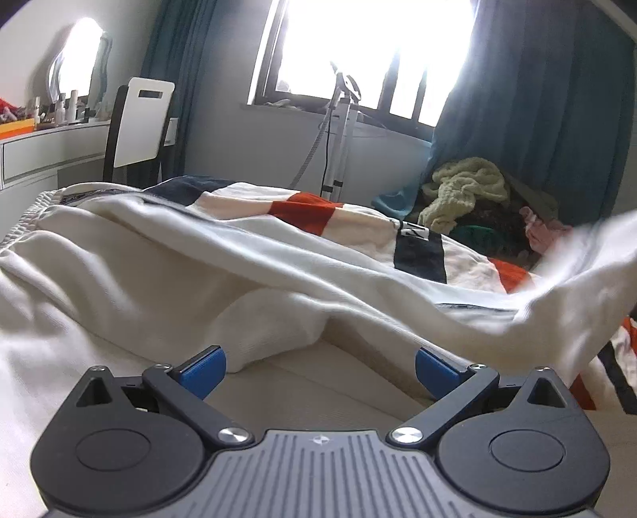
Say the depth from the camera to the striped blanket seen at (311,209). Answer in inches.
19.4in.
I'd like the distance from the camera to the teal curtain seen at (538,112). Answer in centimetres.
Roughly 117.9cm.
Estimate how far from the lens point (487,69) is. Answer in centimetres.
About 113.7cm from the camera.
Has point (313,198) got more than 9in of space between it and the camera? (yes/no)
Yes.
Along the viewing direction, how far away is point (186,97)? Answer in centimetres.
142.6cm.
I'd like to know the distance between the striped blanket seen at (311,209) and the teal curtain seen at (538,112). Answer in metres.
Roughly 1.657m.
